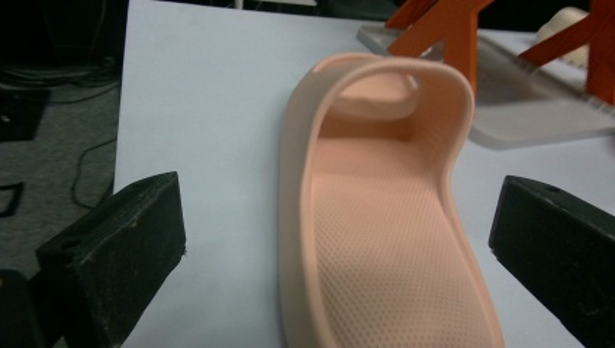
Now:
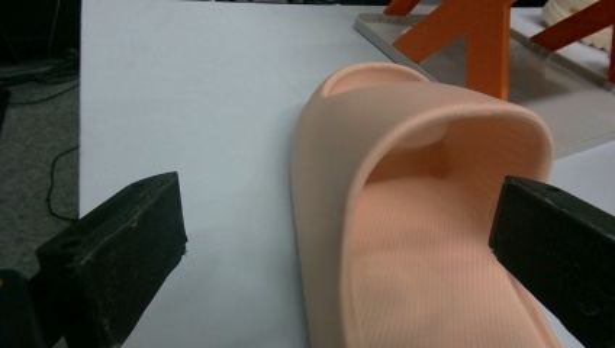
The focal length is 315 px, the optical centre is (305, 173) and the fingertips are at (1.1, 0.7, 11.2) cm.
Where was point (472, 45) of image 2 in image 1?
[448, 46]
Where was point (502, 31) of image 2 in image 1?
[472, 33]
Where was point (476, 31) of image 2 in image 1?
[452, 34]
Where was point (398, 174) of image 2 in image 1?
[368, 135]
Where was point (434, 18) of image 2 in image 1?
[420, 25]
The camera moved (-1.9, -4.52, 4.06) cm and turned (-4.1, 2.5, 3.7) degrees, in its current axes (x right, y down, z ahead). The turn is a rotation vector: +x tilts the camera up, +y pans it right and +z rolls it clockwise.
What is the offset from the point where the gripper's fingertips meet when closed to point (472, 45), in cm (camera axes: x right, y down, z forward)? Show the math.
Match in image 1: (448, 46)
Lens distortion: small
Corrected for the turn = (448, 46) rotated by (4.1, -2.5, -3.7) degrees = (427, 13)
Shift in x = 427 − 472 = -45 px
Pixels from centre = 427 − 305 = 122 px
Depth = (focal length × move right − pixels from centre × move ahead) ÷ shift = (315 × (-1.9) − 122 × 4.06) ÷ (-45) = (-598.5 − 495.32) ÷ (-45) = -1093.82 ÷ (-45) = 24.3 cm
Right of the camera = (x − centre x) × depth ÷ focal length = (472 − 305) × 24.3 ÷ 315 = 12.9 cm
Down from the camera = (y − centre y) × depth ÷ focal length = (45 − 173) × 24.3 ÷ 315 = -9.9 cm
From the fingertips = (right, down, depth) − fingertips = (12.9, -9.9, 24.3) − (1.1, 0.7, 11.2) = (11.8, -10.6, 13.1) cm
Between the fingers? no
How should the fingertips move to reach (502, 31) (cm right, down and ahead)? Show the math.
Match in image 1: (472, 33)
Lens distortion: small
Corrected for the turn = (472, 33) rotated by (4.1, -2.5, -3.7) degrees = (450, -2)
Shift in x = 450 − 502 = -52 px
Pixels from centre = 450 − 305 = 145 px
Depth = (focal length × move right − pixels from centre × move ahead) ÷ shift = (315 × (-1.9) − 145 × 4.06) ÷ (-52) = (-598.5 − 588.7) ÷ (-52) = -1187.2 ÷ (-52) = 22.8 cm
Right of the camera ≈ 14.4 cm
Down from the camera ≈ -10.5 cm
From the fingertips = (right, down, depth) − fingertips = (14.4, -10.5, 22.8) − (1.1, 0.7, 11.2) = (13.3, -11.2, 11.6) cm
Between the fingers? no
